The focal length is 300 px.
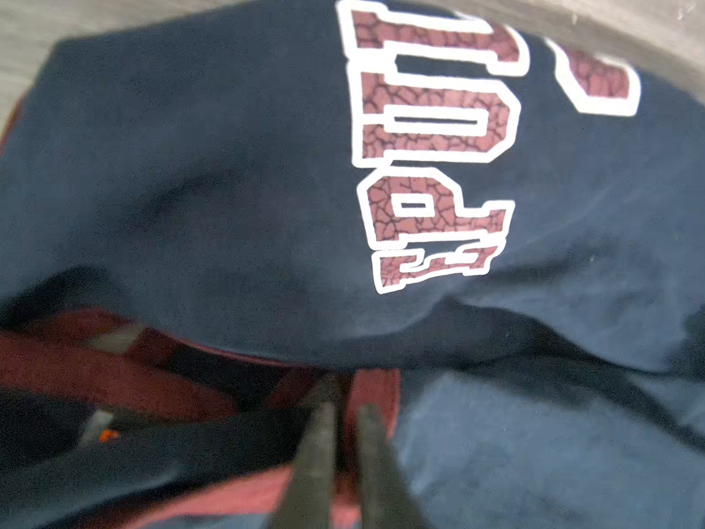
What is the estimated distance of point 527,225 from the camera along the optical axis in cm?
10.9

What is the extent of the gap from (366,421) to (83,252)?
9.2 centimetres

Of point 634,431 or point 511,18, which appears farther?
point 634,431

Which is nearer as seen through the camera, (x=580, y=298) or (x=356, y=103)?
(x=356, y=103)

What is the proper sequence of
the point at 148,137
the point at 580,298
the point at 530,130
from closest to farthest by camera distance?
the point at 148,137 → the point at 530,130 → the point at 580,298

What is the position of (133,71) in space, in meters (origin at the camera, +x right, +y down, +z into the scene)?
(-0.056, -0.046, 0.071)

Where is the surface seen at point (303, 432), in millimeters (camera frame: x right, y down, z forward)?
(-18, 56, 107)

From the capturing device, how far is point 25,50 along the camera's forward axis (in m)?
0.083

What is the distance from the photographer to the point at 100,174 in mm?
72

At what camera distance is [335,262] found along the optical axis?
9.6 centimetres

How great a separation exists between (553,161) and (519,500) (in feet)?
0.421

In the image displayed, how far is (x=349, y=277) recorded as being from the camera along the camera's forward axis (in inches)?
3.93

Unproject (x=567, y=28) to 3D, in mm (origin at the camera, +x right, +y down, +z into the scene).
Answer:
(86, -89, 120)

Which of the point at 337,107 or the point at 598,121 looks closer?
the point at 337,107

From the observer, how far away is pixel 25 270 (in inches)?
3.09

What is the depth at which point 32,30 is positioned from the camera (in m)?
0.082

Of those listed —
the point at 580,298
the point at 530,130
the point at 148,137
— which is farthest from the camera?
the point at 580,298

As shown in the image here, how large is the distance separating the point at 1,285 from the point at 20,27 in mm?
71

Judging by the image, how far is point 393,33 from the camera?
8.1cm

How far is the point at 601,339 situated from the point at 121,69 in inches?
7.76

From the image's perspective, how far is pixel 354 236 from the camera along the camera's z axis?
95mm
